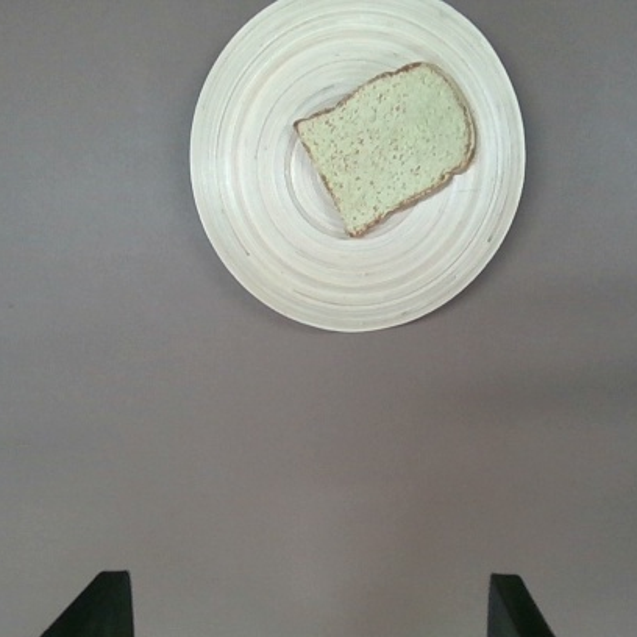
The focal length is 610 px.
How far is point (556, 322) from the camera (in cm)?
60.1
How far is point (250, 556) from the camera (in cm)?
68.4
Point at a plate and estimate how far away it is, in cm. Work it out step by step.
Position in the image: (303, 53)
Edge pixels: (191, 166), (523, 166)
Apparent span = 523 - 191 = 332 px
True span ≈ 30.4 cm
Distance from the camera = focal length * true span / apparent span = 610 * 30.4 / 332 = 55.9 cm
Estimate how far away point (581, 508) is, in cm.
64.5
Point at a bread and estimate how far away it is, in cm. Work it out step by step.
Position in the image: (397, 139)
Edge pixels: (323, 182), (464, 101)
Apparent span = sqrt((464 - 323)^2 + (182 - 101)^2) = 163 px
True span ≈ 14.3 cm
Distance from the camera = focal length * true span / apparent span = 610 * 14.3 / 163 = 53.5 cm
